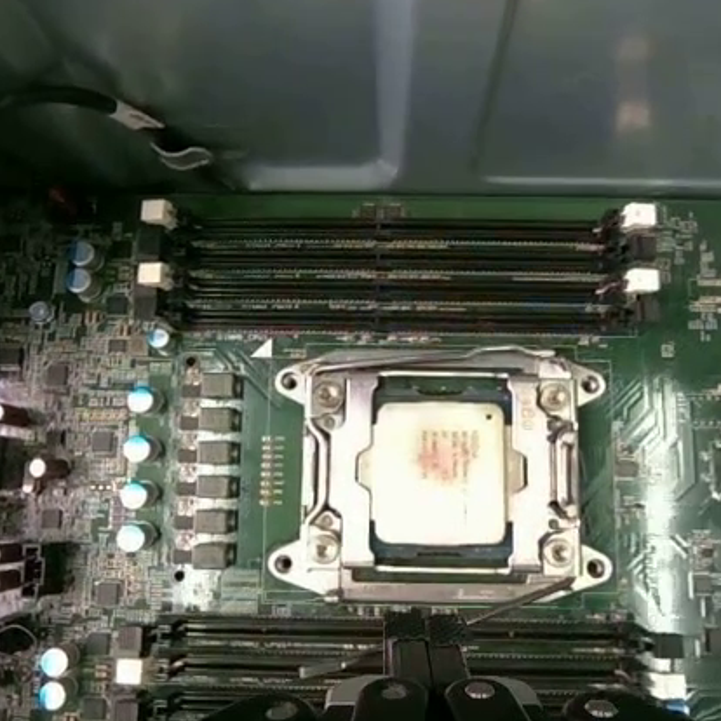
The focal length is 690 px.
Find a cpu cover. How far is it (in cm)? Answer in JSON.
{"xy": [333, 471], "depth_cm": 20.8}
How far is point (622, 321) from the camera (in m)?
0.208
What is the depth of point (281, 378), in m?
0.216
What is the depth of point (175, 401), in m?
0.217
